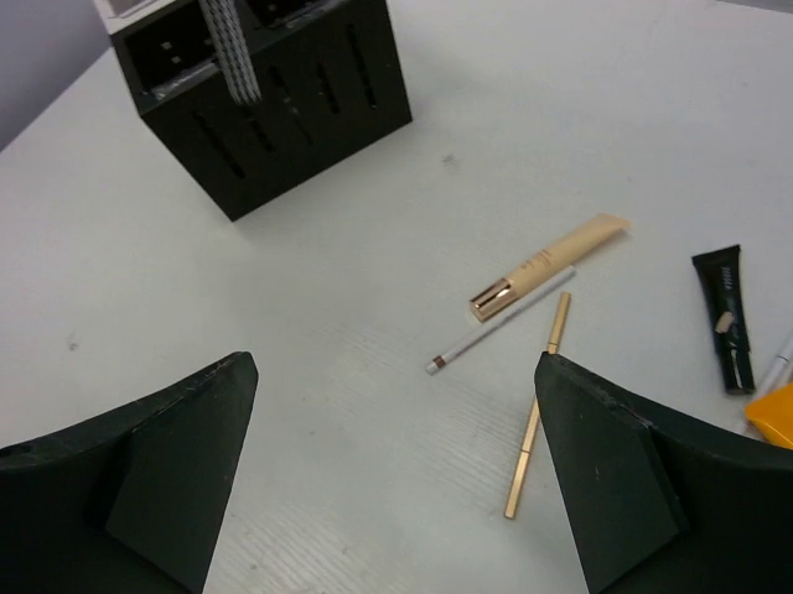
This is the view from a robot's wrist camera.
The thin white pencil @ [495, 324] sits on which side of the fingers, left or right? right
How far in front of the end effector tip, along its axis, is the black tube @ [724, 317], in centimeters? Approx. 10.4 cm.
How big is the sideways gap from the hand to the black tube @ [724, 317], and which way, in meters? 0.203 m to the right.
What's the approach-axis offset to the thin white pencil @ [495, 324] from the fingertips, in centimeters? Estimated 12.4 cm.
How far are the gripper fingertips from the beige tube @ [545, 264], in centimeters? 22.0 cm in a straight line.
